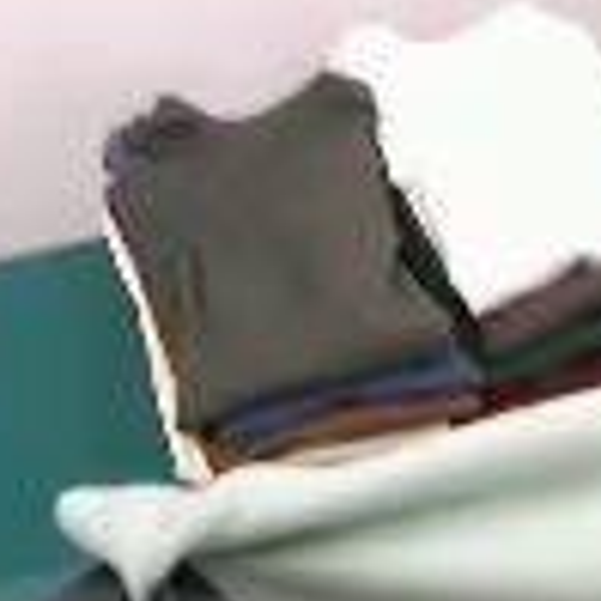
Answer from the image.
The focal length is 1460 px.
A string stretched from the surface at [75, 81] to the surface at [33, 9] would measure seven centimetres.
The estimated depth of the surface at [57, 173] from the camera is one hundred five centimetres.
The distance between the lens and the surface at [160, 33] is one hundred one centimetres.
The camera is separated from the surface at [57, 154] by one hundred four centimetres.
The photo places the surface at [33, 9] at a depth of ninety-seven centimetres.
